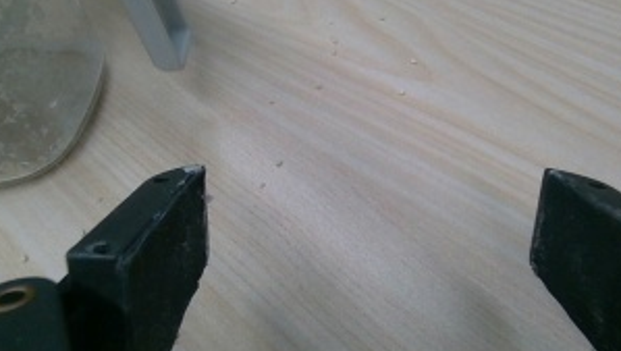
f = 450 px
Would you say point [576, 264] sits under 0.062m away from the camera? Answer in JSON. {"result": false}
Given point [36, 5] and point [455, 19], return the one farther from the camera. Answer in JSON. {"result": "point [455, 19]"}
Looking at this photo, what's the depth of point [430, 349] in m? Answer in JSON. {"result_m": 0.111}
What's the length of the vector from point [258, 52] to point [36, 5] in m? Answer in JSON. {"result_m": 0.074}
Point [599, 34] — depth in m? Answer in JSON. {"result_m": 0.172}
